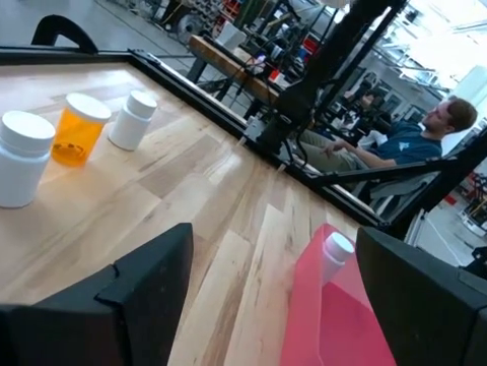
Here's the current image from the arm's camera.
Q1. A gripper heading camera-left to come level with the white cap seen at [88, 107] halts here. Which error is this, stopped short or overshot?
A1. stopped short

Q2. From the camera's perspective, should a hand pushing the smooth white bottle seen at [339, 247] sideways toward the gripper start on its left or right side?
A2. right

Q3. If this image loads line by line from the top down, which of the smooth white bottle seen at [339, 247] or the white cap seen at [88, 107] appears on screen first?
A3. the white cap

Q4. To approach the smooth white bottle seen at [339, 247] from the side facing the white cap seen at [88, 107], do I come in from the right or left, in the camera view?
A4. left

